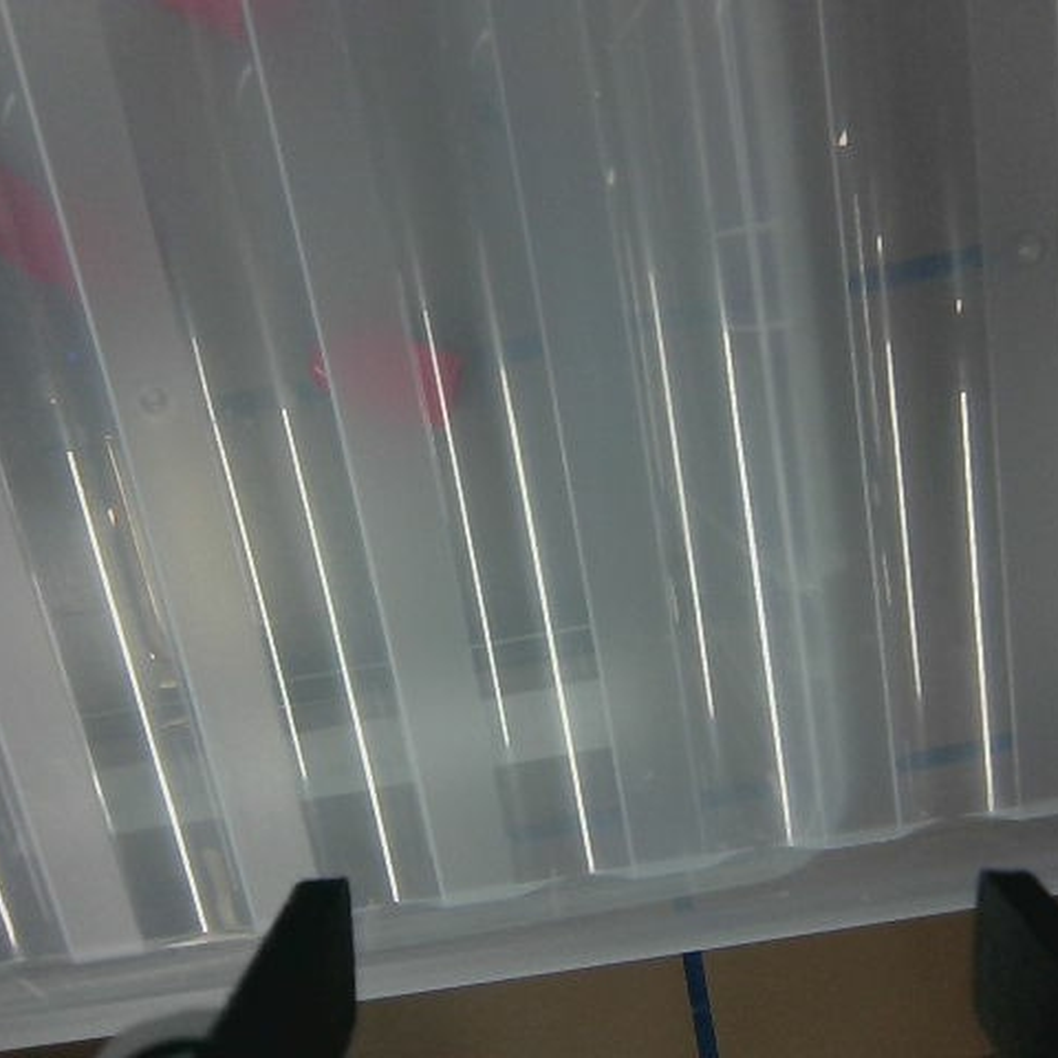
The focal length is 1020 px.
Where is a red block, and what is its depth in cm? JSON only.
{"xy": [16, 221], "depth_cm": 27.7}
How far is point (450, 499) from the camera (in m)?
0.301
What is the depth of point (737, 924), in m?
0.323
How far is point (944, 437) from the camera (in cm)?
29.6
